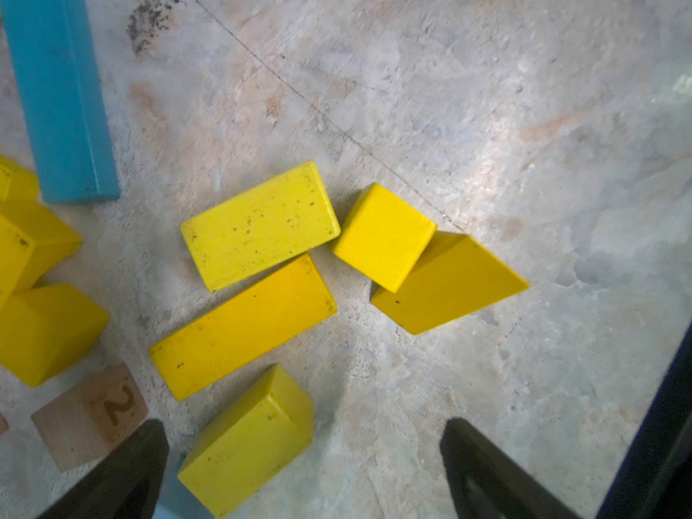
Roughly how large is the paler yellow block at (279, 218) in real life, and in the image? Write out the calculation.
Real size ≈ 5.8 cm
Edges: (193, 258), (327, 197)
Size in pixels = √((327 − 193)² + (258 − 197)²) = 147 px
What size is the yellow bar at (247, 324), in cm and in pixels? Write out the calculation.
Real size ≈ 8.9 cm
Edges: (161, 374), (323, 281)
Size in pixels = √((323 − 161)² + (374 − 281)²) = 187 px
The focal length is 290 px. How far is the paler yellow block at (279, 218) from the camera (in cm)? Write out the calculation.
Distance = focal length × real size ÷ size in pixels = 290 × 5.8 ÷ 147 = 11.4 cm
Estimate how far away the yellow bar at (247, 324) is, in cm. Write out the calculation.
Distance = focal length × real size ÷ size in pixels = 290 × 8.9 ÷ 187 = 13.8 cm
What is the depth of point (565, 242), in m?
0.135
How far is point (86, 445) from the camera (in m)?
0.132
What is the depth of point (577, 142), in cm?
12.9
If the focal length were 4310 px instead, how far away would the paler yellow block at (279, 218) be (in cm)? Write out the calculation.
Distance = focal length × real size ÷ size in pixels = 4310 × 5.8 ÷ 147 = 170.1 cm
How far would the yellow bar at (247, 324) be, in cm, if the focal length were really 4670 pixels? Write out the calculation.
Distance = focal length × real size ÷ size in pixels = 4670 × 8.9 ÷ 187 = 222.3 cm
